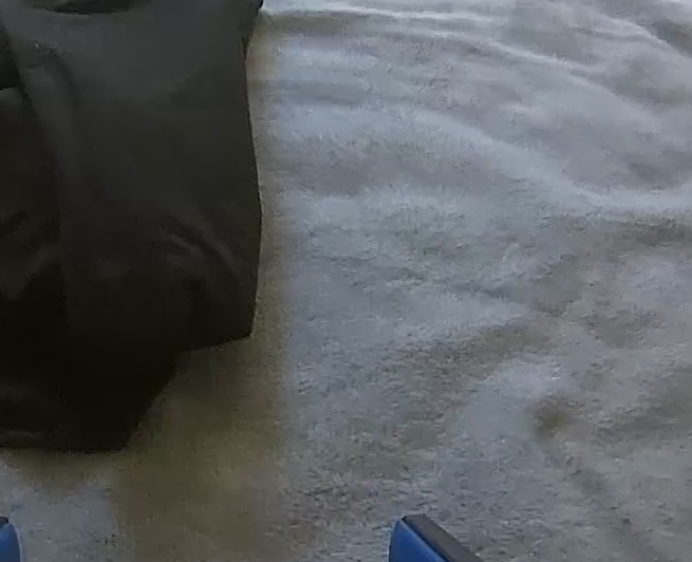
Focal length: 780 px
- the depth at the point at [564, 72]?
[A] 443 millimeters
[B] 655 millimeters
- [A]
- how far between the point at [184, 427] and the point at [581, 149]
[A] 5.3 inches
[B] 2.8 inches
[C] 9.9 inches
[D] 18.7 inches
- [C]
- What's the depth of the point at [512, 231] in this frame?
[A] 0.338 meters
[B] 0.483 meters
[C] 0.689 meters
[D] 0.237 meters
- [A]
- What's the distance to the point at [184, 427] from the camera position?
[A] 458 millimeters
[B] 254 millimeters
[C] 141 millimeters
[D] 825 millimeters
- [B]
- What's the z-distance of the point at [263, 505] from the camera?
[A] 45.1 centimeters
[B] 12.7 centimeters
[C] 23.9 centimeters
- [C]
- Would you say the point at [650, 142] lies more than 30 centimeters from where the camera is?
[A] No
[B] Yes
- [B]
